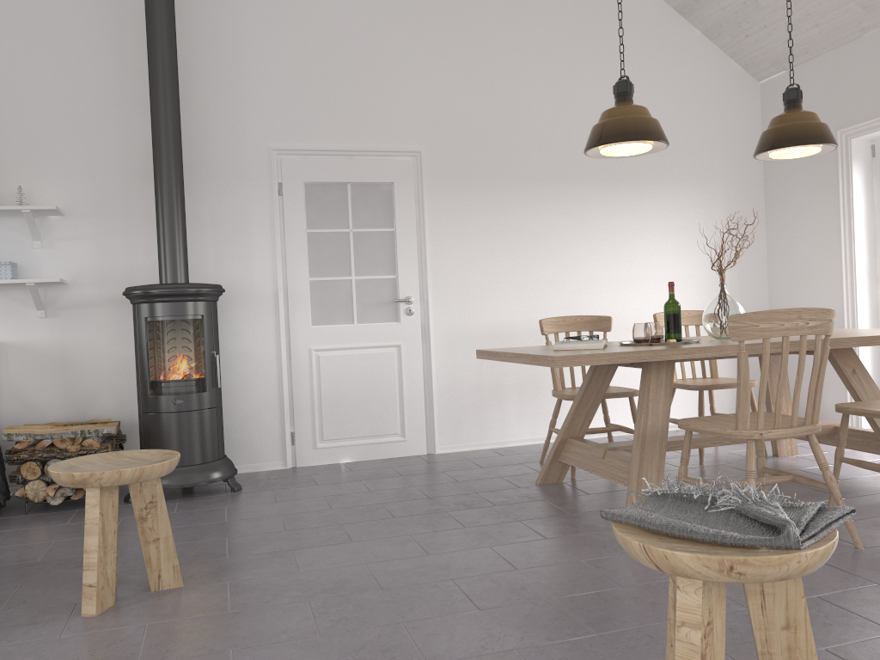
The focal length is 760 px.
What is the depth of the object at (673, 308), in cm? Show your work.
Edges: (672, 281), (673, 340)
True size ≈ 29.3 cm
Size in the image = √((673 − 672)² + (340 − 281)²) = 59 px
Distance = focal length × true size / size in the image = 760 × 29.3 / 59 = 377.4 cm
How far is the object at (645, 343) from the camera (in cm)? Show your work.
Edges: (619, 343), (700, 341)
True size ≈ 39.8 cm
Size in the image = √((700 − 619)² + (343 − 341)²) = 81 px
Distance = focal length × true size / size in the image = 760 × 39.8 / 81 = 373.4 cm
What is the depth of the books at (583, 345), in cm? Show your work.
Edges: (553, 344), (607, 343)
True size ≈ 25.9 cm
Size in the image = √((607 − 553)² + (344 − 343)²) = 54 px
Distance = focal length × true size / size in the image = 760 × 25.9 / 54 = 364.5 cm
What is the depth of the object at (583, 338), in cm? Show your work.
Edges: (564, 339), (599, 337)
True size ≈ 16.8 cm
Size in the image = √((599 − 564)² + (339 − 337)²) = 35 px
Distance = focal length × true size / size in the image = 760 × 16.8 / 35 = 364.8 cm
